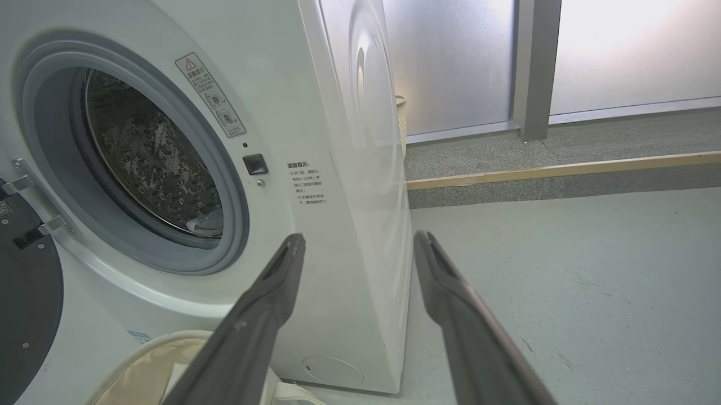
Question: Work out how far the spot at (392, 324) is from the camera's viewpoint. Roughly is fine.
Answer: 44 centimeters

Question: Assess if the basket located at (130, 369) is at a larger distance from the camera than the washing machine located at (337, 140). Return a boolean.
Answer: True

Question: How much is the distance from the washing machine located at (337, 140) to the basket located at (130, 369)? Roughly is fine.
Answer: 53 centimeters

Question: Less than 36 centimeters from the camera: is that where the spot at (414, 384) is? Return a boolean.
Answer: False

